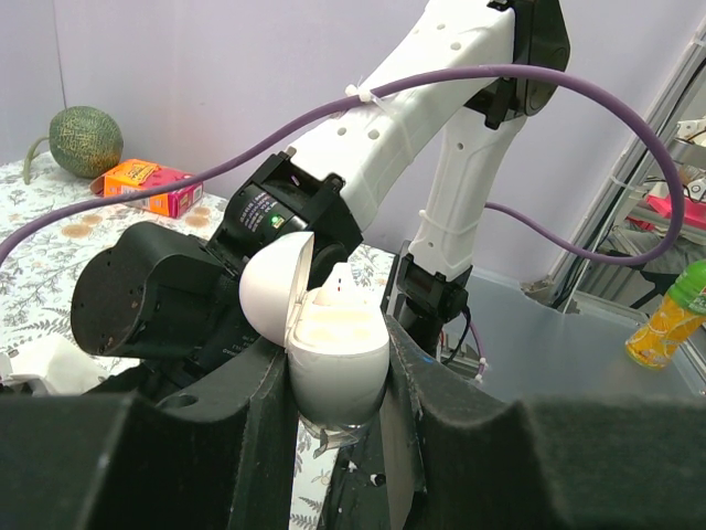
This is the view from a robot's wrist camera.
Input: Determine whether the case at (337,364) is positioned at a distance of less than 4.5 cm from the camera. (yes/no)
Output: no
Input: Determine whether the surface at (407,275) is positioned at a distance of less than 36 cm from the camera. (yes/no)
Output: no
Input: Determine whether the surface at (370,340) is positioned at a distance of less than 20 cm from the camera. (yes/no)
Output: yes
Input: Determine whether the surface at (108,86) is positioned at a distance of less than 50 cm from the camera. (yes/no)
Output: no
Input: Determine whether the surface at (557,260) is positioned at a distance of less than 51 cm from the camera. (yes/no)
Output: no
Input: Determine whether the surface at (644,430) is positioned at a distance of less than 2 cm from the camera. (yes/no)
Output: no
